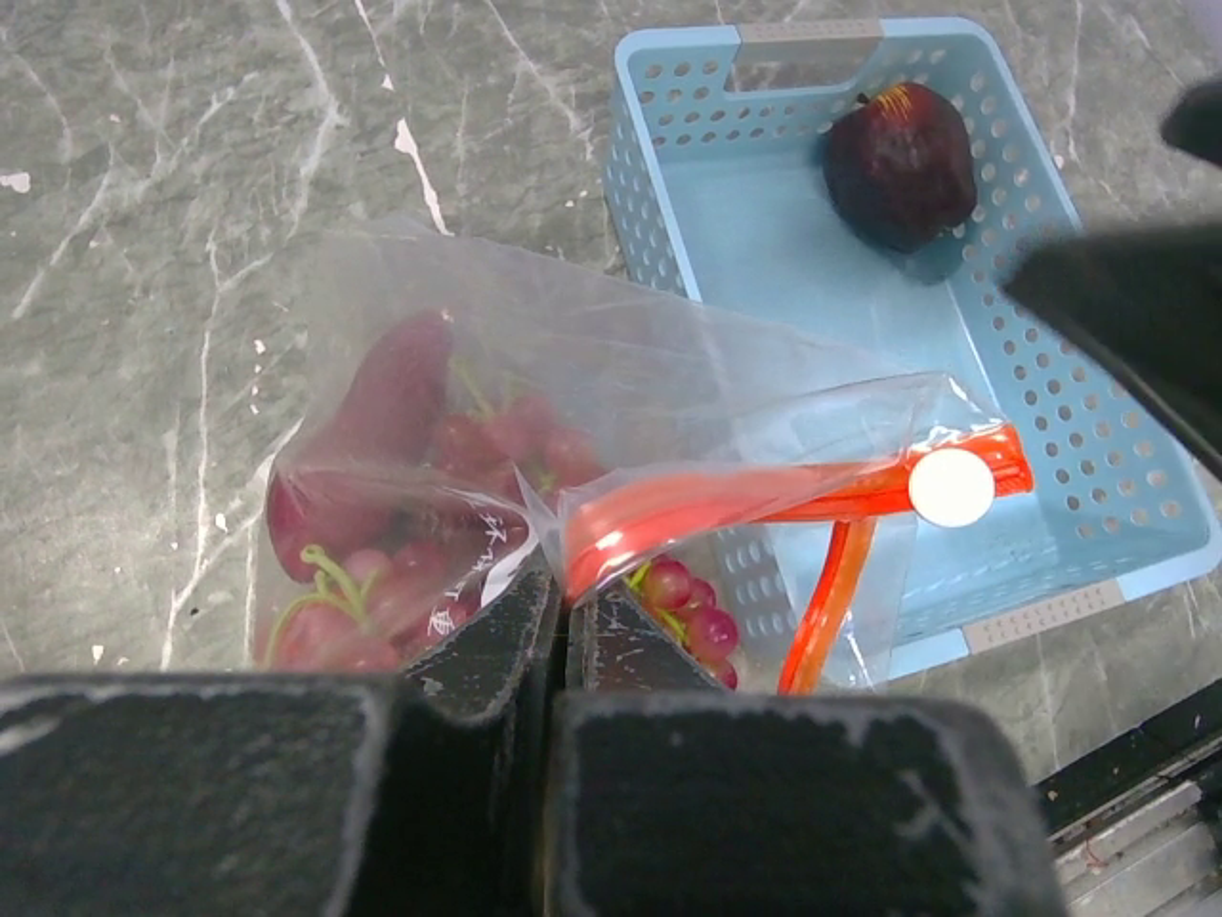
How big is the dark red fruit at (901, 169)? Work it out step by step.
Physical span ~ 7.6 cm
Opposite edges: (863, 106), (939, 231)
Span in the image = sqrt((939 - 863)**2 + (231 - 106)**2) = 146 px
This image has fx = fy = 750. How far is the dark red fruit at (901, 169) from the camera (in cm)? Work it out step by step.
Distance = focal length * physical span / span in the image = 750 * 7.6 / 146 = 39.0 cm
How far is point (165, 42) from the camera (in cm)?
37.7
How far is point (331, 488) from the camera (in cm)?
32.0
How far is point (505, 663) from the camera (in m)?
0.088
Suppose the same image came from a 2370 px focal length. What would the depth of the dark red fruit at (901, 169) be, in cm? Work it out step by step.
Distance = focal length * physical span / span in the image = 2370 * 7.6 / 146 = 123.4 cm
